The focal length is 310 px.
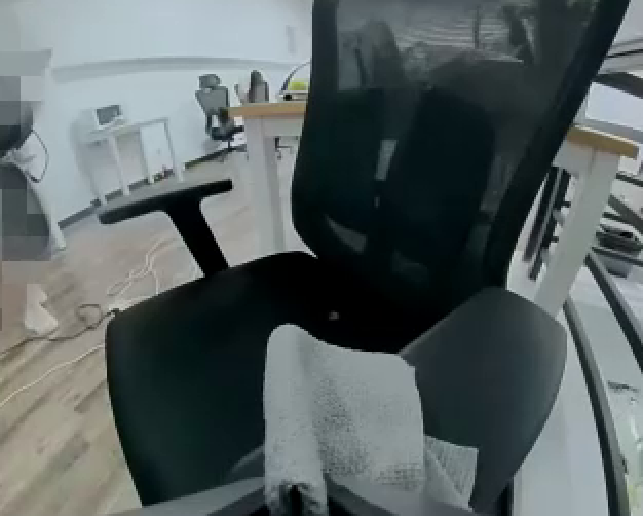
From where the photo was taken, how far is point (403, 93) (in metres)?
0.426

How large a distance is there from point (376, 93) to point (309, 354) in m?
0.453

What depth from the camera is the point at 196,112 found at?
3.976 metres

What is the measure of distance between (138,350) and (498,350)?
472 millimetres

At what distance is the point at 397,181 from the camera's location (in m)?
0.450

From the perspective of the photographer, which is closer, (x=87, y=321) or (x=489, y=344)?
(x=489, y=344)

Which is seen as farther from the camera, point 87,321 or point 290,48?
point 290,48

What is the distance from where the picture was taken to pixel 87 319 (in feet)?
4.019

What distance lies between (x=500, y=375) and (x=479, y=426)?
0.038 metres

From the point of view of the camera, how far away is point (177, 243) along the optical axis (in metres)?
1.893

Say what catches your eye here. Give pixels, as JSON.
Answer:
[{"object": "cloth", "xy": [342, 422]}]

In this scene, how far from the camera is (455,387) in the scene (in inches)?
5.49

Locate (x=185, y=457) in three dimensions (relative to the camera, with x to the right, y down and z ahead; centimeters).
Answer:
(-15.1, 21.4, 27.6)

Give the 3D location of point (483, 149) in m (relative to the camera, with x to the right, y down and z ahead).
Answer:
(0.189, -0.133, 0.347)

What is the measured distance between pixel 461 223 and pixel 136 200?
0.500m

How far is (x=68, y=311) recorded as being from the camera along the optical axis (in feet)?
4.231

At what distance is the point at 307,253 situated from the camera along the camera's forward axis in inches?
26.72

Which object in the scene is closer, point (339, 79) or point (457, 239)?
point (457, 239)
